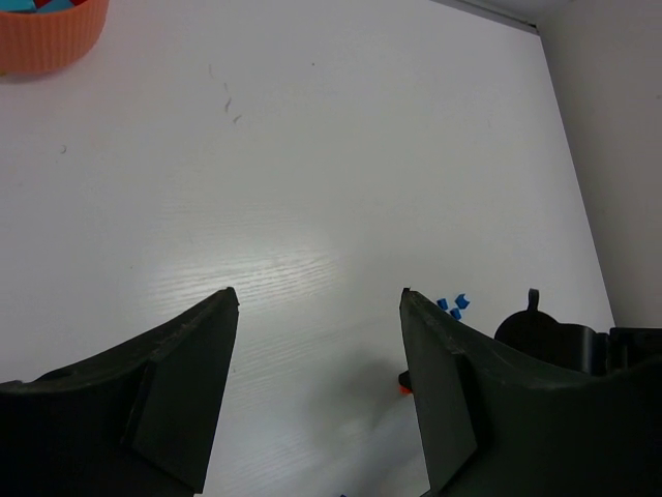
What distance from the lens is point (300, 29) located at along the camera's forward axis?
0.51 metres

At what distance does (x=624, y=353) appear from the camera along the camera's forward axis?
338mm

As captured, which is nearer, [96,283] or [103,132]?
[96,283]

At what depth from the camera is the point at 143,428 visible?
3.11 inches

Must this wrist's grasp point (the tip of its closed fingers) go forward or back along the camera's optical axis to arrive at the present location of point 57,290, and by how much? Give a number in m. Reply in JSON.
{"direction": "forward", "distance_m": 0.174}

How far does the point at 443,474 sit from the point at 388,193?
1.537 feet

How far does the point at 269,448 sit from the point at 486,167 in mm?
541

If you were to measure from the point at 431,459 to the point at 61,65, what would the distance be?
1.289 feet

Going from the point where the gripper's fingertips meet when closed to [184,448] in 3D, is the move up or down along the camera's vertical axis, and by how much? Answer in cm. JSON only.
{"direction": "down", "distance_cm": 3.1}

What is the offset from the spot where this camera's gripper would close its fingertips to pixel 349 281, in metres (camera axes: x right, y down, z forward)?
(0.023, 0.020, 0.332)

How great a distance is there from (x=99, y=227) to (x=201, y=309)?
279 mm

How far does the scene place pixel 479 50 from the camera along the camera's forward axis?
73.2 centimetres

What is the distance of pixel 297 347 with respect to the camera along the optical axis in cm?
42.9

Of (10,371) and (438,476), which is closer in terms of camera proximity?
(438,476)

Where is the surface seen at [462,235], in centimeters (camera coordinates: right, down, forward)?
(19.3, -2.0, 61.2)

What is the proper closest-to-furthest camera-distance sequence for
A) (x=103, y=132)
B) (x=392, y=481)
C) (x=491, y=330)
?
(x=103, y=132) < (x=392, y=481) < (x=491, y=330)

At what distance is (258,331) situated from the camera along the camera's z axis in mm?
409

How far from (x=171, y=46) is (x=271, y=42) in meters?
0.12

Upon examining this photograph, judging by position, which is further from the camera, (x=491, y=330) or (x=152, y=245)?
(x=491, y=330)

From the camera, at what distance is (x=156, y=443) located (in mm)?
85

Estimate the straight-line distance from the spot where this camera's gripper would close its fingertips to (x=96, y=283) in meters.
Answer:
0.27

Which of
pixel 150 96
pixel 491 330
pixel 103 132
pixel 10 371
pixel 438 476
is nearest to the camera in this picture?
pixel 438 476

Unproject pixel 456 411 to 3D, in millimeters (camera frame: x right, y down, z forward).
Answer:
(25, 33, 83)

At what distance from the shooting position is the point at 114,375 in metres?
0.07

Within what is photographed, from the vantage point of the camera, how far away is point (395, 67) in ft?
1.96

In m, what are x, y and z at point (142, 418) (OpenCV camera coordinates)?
(-0.038, 0.033, 0.078)

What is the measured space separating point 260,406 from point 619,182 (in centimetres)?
87.2
